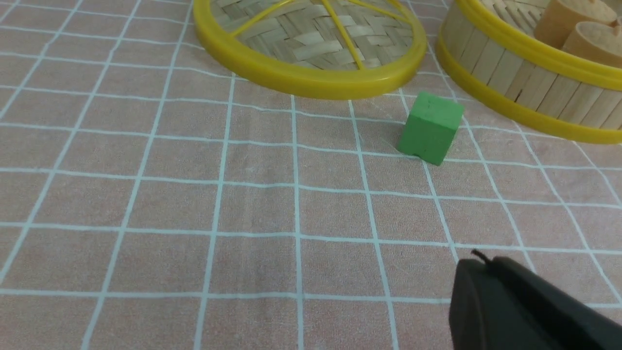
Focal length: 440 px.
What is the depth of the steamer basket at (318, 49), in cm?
40.2
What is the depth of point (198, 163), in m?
0.285
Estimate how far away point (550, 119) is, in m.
0.368
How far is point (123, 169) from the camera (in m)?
0.271
